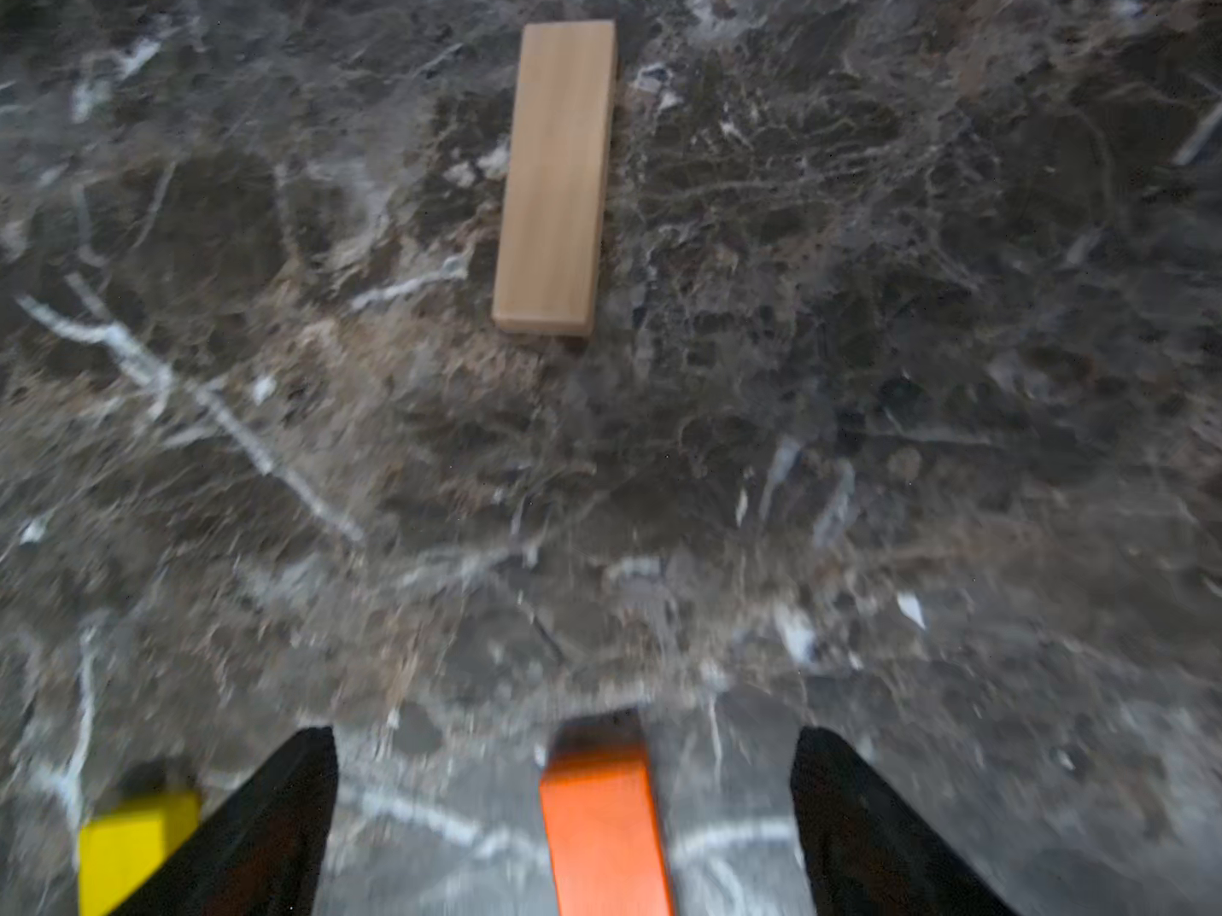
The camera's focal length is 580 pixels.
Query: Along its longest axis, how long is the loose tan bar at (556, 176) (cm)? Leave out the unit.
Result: 9.2
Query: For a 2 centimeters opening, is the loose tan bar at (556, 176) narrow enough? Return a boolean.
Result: False
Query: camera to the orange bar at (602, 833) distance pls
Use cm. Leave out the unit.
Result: 14.8
